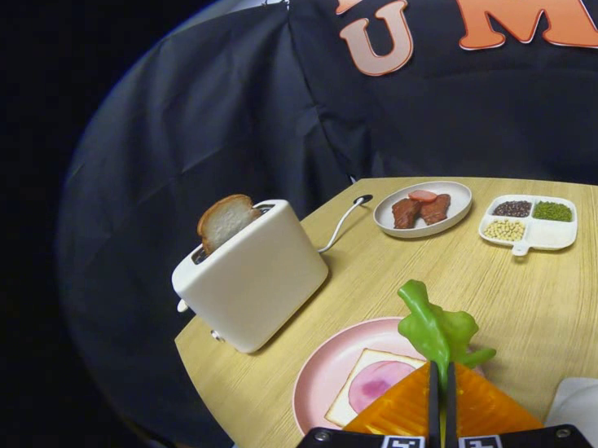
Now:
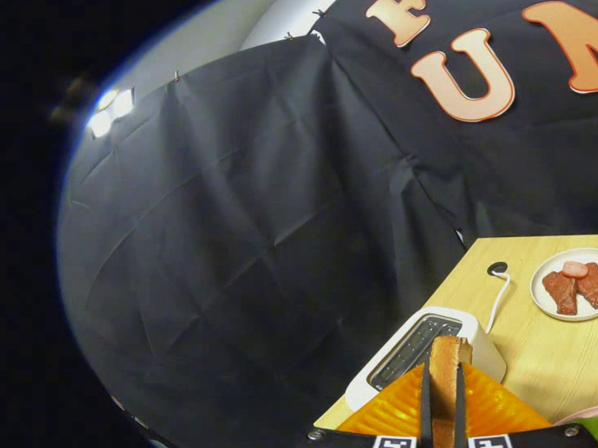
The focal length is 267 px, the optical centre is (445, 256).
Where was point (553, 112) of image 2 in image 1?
[443, 68]
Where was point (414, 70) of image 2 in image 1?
[341, 33]
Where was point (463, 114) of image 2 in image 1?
[369, 69]
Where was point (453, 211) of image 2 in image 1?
[349, 157]
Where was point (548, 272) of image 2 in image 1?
[401, 199]
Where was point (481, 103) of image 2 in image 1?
[384, 60]
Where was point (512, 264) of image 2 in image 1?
[377, 196]
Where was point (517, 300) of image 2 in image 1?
[365, 223]
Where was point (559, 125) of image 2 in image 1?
[447, 77]
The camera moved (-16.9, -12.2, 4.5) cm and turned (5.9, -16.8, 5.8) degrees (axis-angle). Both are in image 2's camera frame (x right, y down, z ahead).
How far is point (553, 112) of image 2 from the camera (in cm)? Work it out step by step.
In image 1: (443, 68)
Lens distortion: too large to triangulate
Depth by eye ≈ 54.8 cm
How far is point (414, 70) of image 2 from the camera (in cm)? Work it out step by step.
In image 1: (341, 33)
Lens distortion: too large to triangulate
Depth by eye ≈ 67.9 cm
